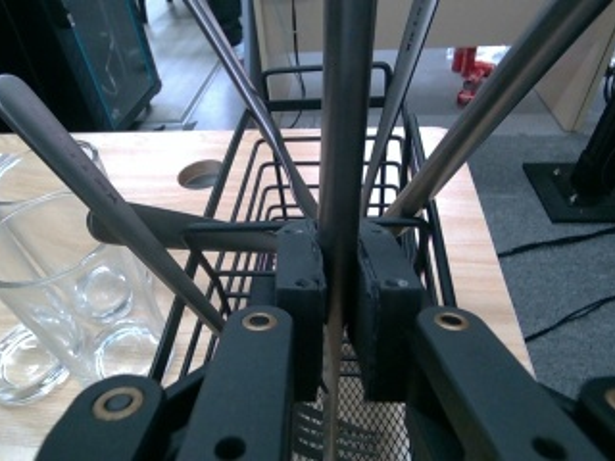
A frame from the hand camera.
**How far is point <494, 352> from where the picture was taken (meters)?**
0.064

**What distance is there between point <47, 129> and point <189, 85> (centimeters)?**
229.1

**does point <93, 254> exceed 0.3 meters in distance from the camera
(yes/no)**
no

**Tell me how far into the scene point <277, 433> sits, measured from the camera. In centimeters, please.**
5.0

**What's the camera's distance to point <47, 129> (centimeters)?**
9.5

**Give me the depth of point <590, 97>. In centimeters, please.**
154.4

